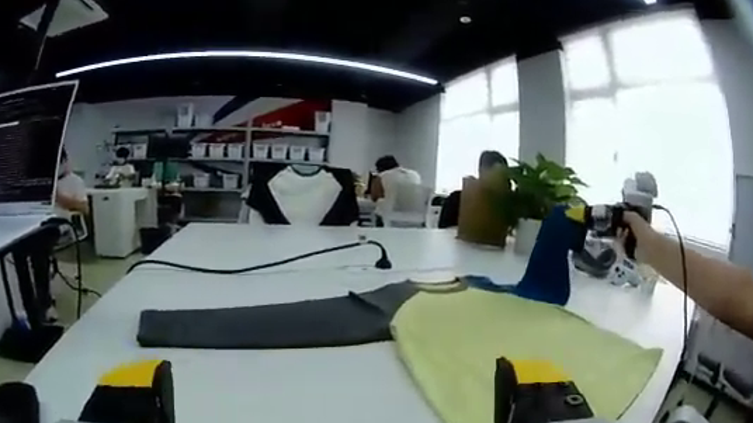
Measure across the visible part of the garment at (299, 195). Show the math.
Actual size: about 45.5 cm
Edges: (249, 194), (354, 197)
Apparent size = sqrt((354 - 249)^2 + (197 - 194)^2) = 105 px
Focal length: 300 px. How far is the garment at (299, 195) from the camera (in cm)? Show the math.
Distance = focal length * actual size / apparent size = 300 * 45.5 / 105 = 130.0 cm
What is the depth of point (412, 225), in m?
2.867
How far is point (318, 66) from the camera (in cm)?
432.4
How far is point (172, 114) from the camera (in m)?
4.567
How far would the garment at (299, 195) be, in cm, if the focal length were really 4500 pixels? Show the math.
Distance = focal length * actual size / apparent size = 4500 * 45.5 / 105 = 1950.0 cm
